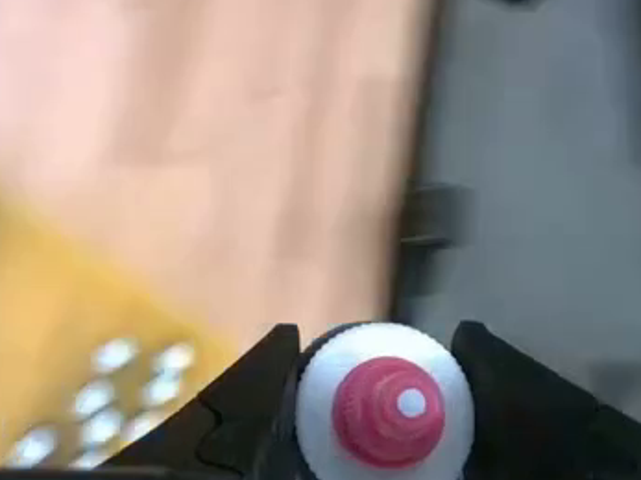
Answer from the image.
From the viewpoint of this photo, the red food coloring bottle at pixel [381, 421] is 8.5 cm away.
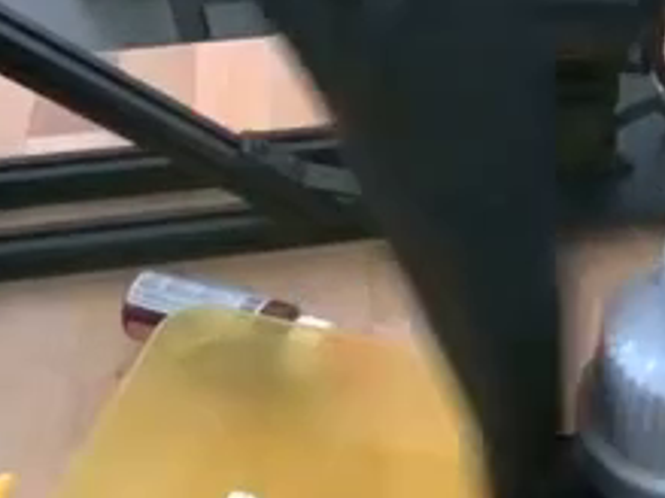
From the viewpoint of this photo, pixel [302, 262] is 53.3 cm away.
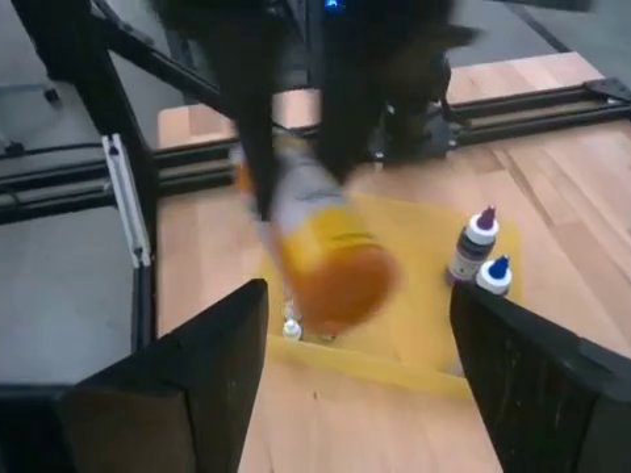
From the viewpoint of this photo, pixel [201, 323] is 7.9 cm away.
